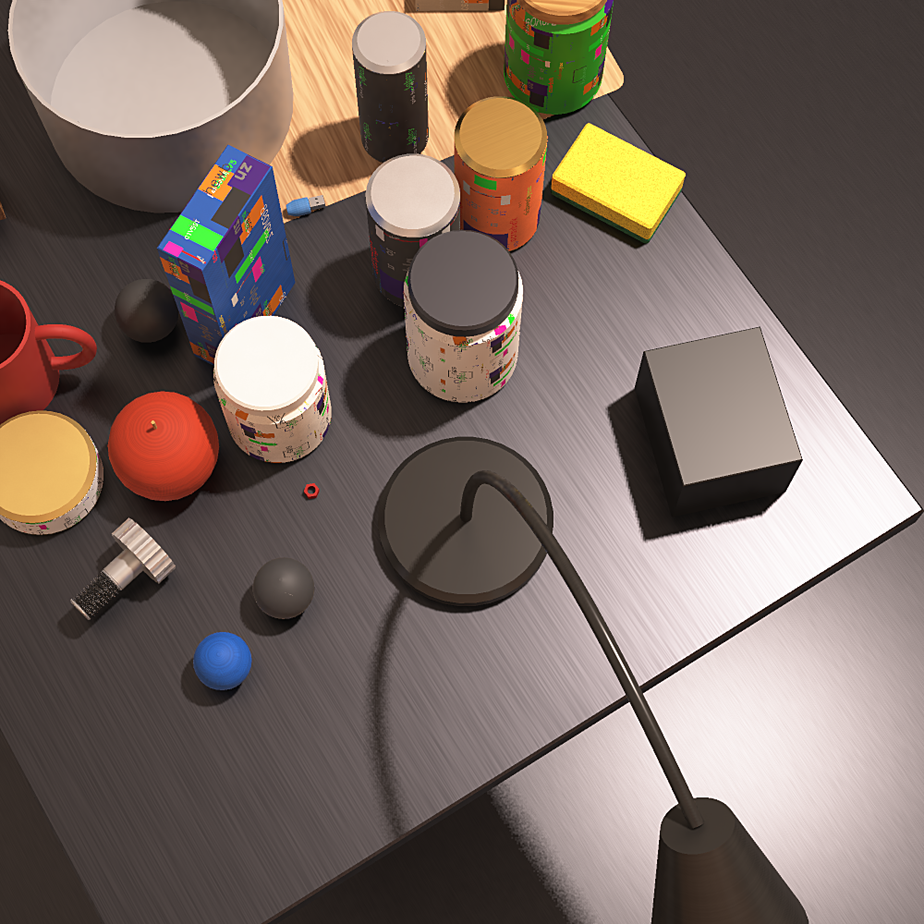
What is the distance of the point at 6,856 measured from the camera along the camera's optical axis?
200.8cm

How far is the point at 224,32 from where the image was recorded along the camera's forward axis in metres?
1.374

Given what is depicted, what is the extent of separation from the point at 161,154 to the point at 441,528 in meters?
0.337

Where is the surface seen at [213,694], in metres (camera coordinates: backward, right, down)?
(-1.191, -0.172, 0.161)

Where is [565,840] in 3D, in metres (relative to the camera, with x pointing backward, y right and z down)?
(-2.016, 0.121, 0.445)

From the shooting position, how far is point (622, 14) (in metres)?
2.416

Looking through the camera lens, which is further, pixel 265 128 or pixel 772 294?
pixel 772 294

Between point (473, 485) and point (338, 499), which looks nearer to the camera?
point (473, 485)

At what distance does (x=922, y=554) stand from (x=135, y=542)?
1.250 metres

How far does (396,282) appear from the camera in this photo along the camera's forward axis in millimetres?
1255

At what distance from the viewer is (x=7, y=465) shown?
1213 mm

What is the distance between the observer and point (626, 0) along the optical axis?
242.4cm

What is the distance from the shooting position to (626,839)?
2017 millimetres

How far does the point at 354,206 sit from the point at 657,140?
110.5cm

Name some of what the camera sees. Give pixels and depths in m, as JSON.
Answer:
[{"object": "ball", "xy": [283, 588], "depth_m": 1.175}]

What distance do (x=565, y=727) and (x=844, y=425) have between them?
30.8cm

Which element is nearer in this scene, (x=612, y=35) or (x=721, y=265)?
(x=721, y=265)

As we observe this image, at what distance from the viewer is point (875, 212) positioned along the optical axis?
230.7 cm
